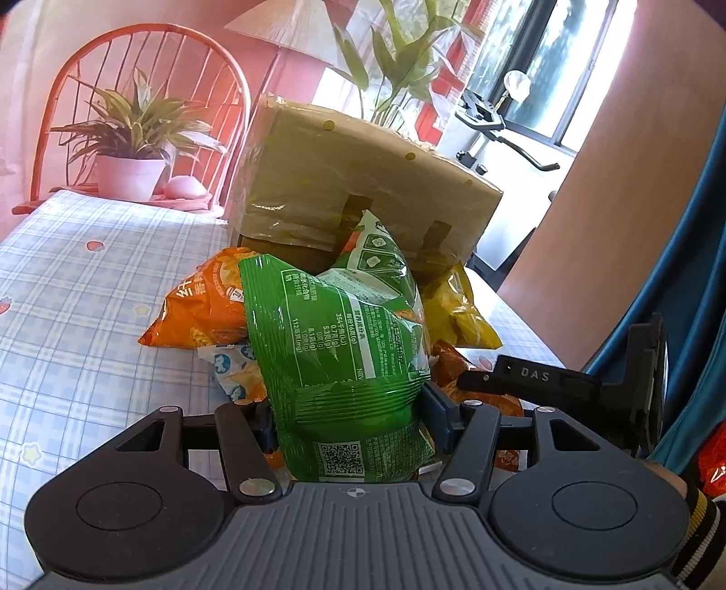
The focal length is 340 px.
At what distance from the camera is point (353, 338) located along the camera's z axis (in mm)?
114

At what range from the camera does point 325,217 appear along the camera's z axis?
1.097 ft

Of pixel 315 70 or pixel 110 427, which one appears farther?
pixel 315 70

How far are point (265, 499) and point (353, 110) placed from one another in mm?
743

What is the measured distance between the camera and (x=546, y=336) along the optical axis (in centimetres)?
63.7

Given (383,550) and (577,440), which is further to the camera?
(577,440)

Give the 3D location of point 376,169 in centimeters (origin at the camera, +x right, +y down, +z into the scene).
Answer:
(2.0, -13.6, 31.7)

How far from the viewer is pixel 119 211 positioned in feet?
1.37

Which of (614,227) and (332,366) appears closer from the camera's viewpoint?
(332,366)

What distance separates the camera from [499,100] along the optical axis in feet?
5.20

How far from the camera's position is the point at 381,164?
315mm

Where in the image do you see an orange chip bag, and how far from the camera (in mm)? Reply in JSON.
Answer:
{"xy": [204, 304], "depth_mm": 257}

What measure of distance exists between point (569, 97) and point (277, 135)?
1.85m

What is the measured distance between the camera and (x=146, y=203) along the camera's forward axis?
53.0cm

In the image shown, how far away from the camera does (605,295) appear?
52.1 centimetres

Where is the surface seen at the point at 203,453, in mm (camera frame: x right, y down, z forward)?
(-111, 106, 211)

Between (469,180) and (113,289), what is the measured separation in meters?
0.41

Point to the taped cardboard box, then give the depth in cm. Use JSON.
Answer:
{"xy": [363, 182], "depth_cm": 32.3}

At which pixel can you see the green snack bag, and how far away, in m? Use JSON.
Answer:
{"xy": [336, 345], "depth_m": 0.112}

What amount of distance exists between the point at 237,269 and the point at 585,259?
25.24 inches
